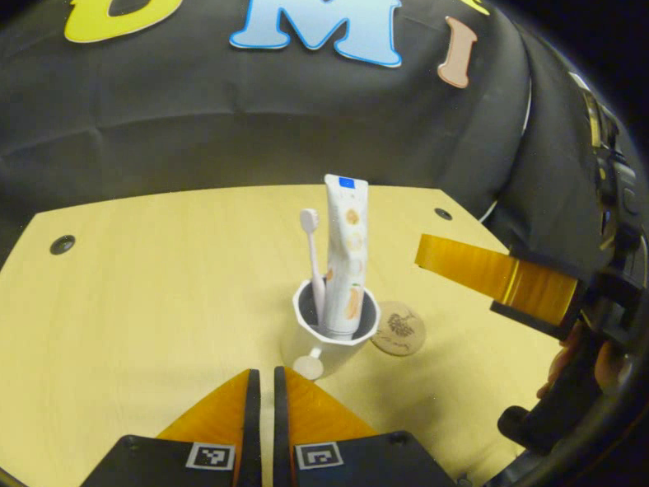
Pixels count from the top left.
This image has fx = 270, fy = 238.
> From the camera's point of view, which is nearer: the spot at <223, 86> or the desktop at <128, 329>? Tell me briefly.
The closer one is the desktop at <128, 329>.
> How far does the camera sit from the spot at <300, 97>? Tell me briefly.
I'd estimate 20.5 inches.
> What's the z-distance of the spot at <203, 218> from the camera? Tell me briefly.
The spot at <203, 218> sits about 17.9 inches away.
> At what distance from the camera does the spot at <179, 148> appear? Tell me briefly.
20.0 inches, roughly.
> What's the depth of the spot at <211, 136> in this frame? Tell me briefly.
That's 20.4 inches.
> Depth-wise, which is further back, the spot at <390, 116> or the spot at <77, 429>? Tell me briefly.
The spot at <390, 116> is farther.
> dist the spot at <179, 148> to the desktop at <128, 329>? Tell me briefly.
roughly 18.6 inches
